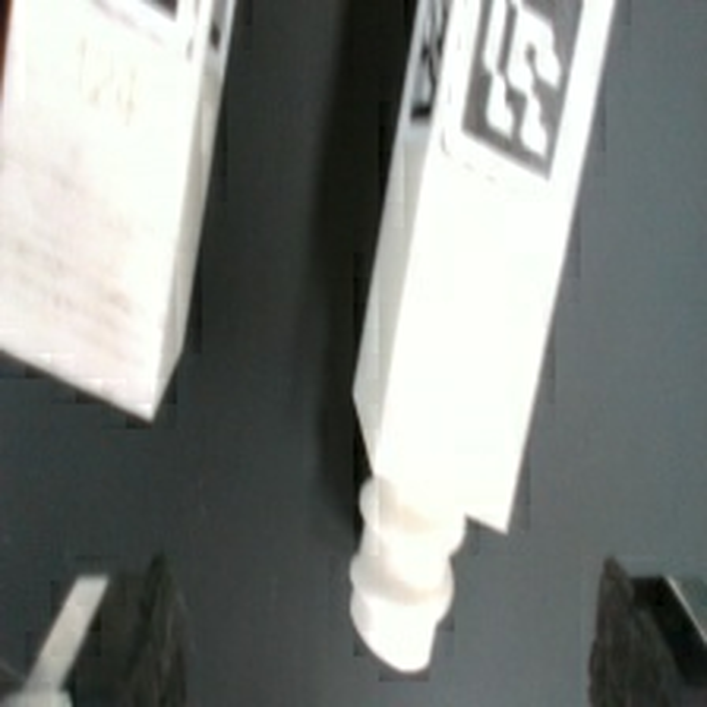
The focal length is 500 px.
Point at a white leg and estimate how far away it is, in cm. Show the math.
Location: (402, 572)
Opposite edges: (352, 568), (451, 584)
Span in the image = √((451 − 352)² + (584 − 568)²) = 100 px
Physical span ≈ 2.3 cm
Depth = focal length × physical span / span in the image = 500 × 2.3 / 100 = 11.5 cm
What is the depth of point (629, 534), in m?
0.149
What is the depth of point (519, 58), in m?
0.096
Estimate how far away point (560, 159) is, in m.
0.099
